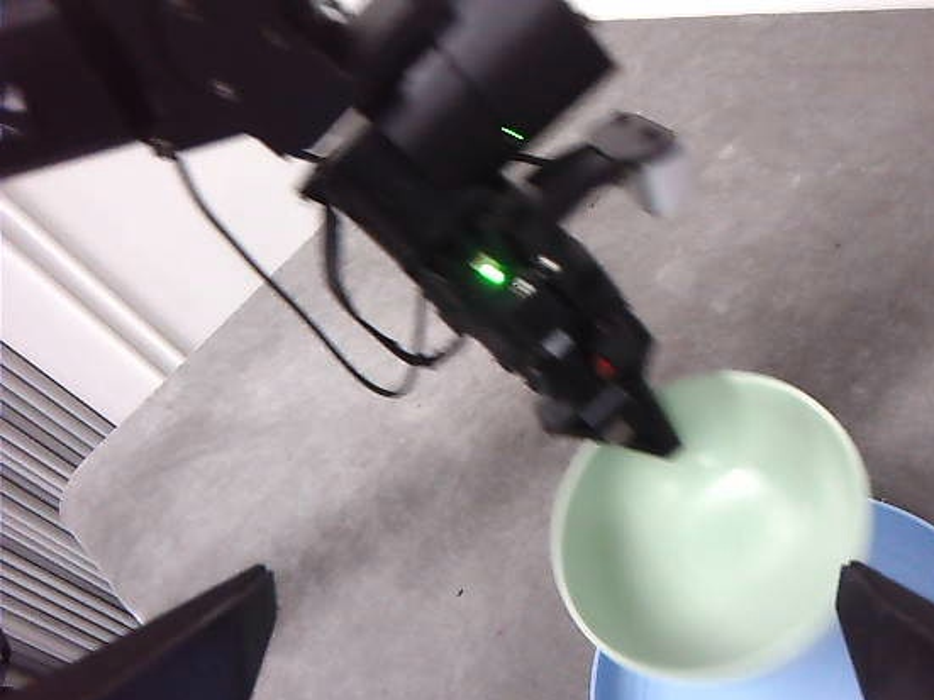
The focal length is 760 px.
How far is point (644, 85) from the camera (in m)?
0.788
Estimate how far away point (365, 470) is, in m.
0.597
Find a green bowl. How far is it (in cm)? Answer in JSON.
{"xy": [699, 558], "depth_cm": 34.3}
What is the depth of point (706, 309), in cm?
55.9
